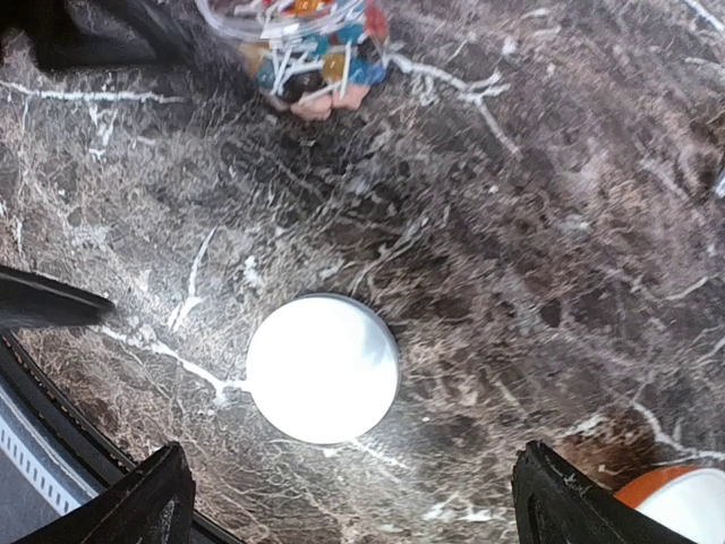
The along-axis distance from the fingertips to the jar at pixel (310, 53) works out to 14.4cm.
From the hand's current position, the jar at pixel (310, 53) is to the left.
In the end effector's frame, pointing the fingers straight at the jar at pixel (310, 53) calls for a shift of 2.2cm left and 11.2cm up.
